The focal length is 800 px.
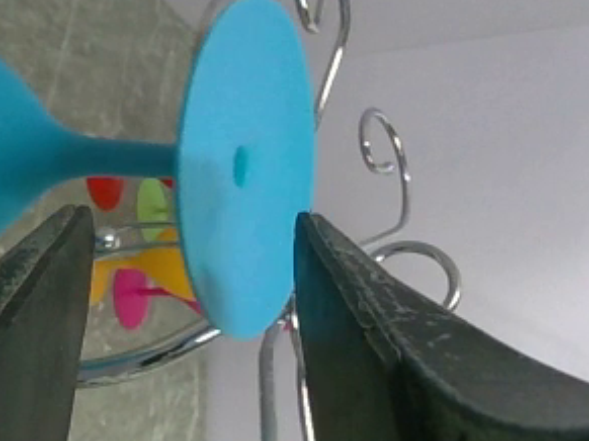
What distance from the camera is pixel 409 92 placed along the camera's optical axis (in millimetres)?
1055

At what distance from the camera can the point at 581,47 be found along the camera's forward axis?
1.000 meters

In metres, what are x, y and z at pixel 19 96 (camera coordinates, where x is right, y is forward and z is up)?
(-0.071, 0.196, 0.032)

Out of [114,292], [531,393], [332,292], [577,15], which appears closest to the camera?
[531,393]

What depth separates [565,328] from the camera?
959 mm

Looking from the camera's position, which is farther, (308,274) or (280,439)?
(280,439)

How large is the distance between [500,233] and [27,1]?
24.36 inches

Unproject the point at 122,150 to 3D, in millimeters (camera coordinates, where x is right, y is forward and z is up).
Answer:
(-41, 184, 16)

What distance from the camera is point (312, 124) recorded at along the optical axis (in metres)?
0.205

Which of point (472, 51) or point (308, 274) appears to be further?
point (472, 51)

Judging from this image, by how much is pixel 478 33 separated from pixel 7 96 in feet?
2.998

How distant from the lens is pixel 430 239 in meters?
1.014

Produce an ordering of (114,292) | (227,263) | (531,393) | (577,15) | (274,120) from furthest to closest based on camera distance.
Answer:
(577,15), (114,292), (274,120), (227,263), (531,393)

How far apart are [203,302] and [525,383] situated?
0.263ft

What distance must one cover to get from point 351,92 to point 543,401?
1020mm

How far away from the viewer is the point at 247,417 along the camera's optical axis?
1.014 m

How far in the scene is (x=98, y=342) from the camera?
75.5 cm

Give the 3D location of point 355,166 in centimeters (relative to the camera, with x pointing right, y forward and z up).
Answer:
(7.8, 105.7, 7.3)

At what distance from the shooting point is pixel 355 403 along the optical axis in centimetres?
10.4

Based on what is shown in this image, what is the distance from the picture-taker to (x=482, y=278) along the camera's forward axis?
0.990 m

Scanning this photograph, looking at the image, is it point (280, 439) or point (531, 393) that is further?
point (280, 439)

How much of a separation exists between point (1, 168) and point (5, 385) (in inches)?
4.10
